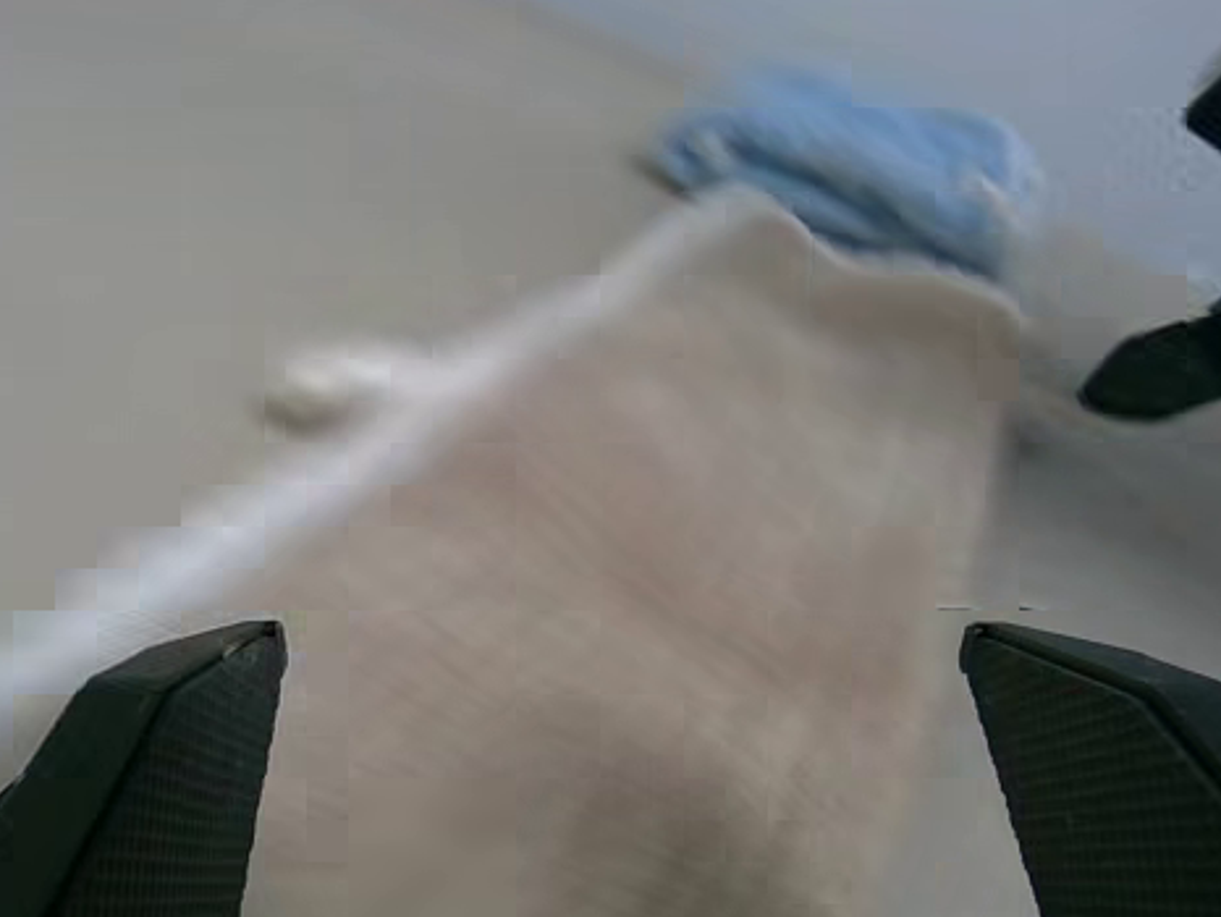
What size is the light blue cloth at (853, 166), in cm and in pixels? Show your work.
Actual size ~ 15.6 cm
Edge pixels: (675, 121), (1033, 213)
Size in the image = sqrt((1033 - 675)**2 + (213 - 121)**2) = 370 px
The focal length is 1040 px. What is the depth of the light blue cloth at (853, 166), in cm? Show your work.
Depth = focal length * actual size / size in the image = 1040 * 15.6 / 370 = 43.8 cm
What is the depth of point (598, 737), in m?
0.157
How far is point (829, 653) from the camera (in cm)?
19.6
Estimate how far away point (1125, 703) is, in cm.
7.7
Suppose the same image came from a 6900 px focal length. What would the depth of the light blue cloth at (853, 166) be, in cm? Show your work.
Depth = focal length * actual size / size in the image = 6900 * 15.6 / 370 = 290.9 cm
